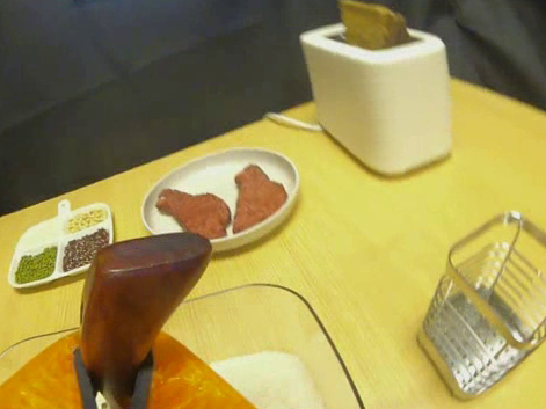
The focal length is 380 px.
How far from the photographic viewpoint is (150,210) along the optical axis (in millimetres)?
479

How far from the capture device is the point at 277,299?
1.117 feet

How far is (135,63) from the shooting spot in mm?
592

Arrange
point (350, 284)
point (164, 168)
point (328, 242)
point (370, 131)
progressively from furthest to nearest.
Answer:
1. point (164, 168)
2. point (370, 131)
3. point (328, 242)
4. point (350, 284)

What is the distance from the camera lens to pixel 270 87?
0.728 metres

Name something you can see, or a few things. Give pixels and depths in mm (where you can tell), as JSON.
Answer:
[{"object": "white toaster", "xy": [379, 95], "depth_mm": 388}, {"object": "clear glass dish", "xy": [317, 337]}, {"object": "wooden spoon", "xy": [137, 298], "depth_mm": 84}, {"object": "wire chopstick holder", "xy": [501, 306]}, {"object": "wooden table", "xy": [532, 189]}, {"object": "plate", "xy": [224, 187], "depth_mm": 515}]

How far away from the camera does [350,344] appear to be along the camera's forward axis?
28.1 centimetres

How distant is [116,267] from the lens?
0.261 feet

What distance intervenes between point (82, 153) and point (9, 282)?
341 millimetres

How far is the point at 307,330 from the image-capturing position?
0.303 metres

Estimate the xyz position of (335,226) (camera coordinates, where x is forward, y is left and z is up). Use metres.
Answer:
(0.411, -0.072, -0.028)

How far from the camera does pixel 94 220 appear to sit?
0.488m

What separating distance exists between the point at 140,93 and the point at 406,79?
48.0cm

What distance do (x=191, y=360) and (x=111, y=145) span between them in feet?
2.079

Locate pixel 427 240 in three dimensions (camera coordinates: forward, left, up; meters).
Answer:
(0.359, -0.165, -0.043)

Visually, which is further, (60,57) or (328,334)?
(60,57)

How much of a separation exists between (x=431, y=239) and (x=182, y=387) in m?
0.326

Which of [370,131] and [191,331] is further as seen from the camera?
[370,131]
